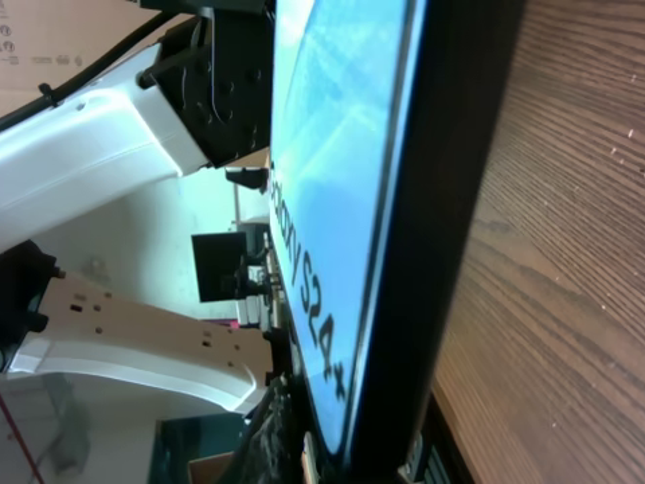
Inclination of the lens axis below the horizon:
11°
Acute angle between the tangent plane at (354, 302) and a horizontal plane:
5°
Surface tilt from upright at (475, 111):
9°
